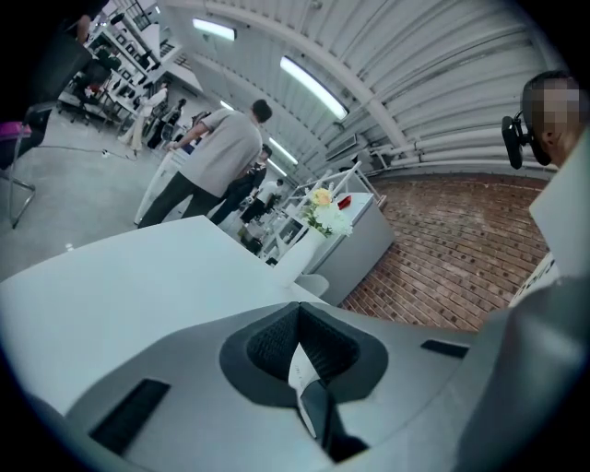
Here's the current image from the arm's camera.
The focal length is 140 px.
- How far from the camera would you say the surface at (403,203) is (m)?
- 1.443 meters
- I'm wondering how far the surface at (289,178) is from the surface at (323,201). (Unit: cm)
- 482.4 centimeters
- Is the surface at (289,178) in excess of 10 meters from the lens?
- no
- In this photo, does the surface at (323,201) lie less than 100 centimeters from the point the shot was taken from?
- yes
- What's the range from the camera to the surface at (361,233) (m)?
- 1.076 meters
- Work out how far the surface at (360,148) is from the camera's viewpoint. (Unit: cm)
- 203.9 centimeters
